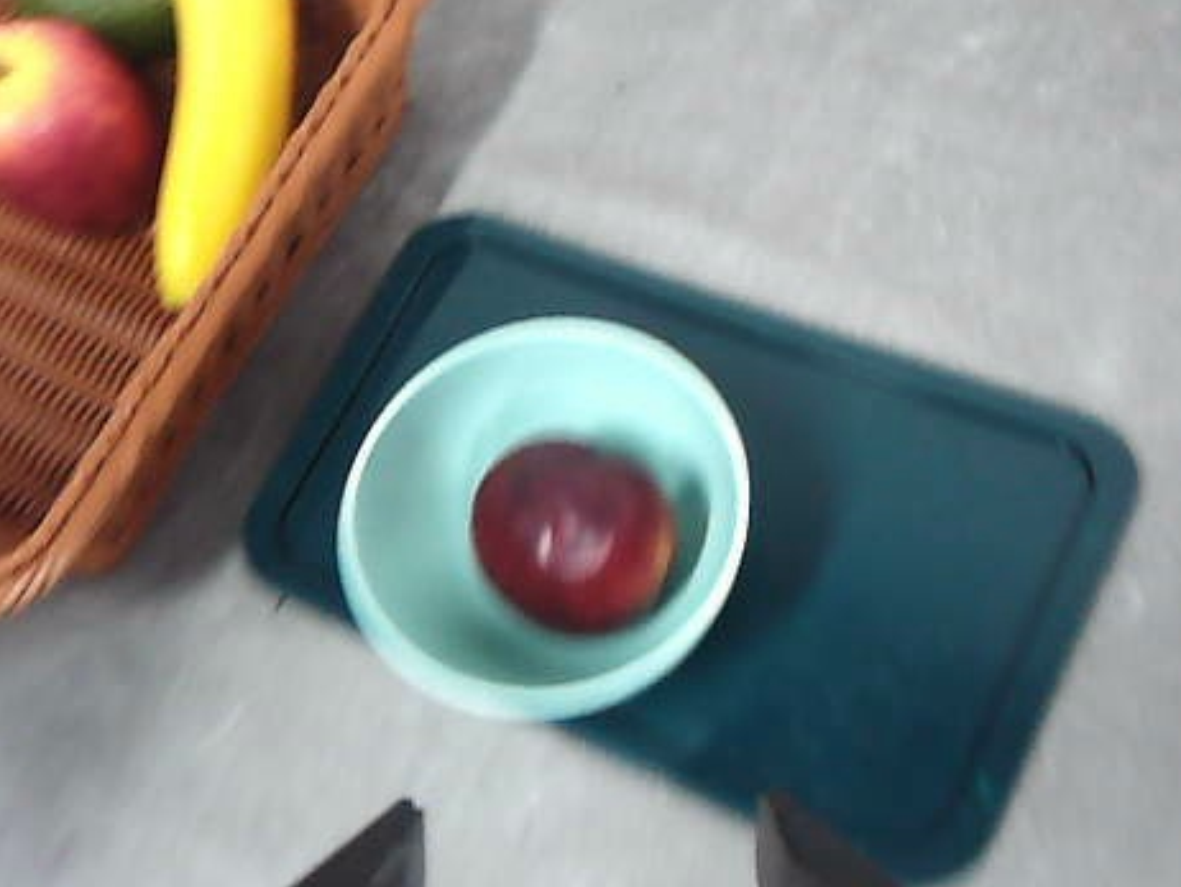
[request] The bowl: how wide? (in millimeters)
[reply] approx. 121 millimetres
[request] Give your best guess for how wide the plum is. (in millimeters)
[reply] approx. 60 millimetres
[request] How long would a straight line from the plum at pixel (x=573, y=532) to the dark tray at pixel (x=949, y=612) be? (in millimeters)
[reply] approx. 122 millimetres
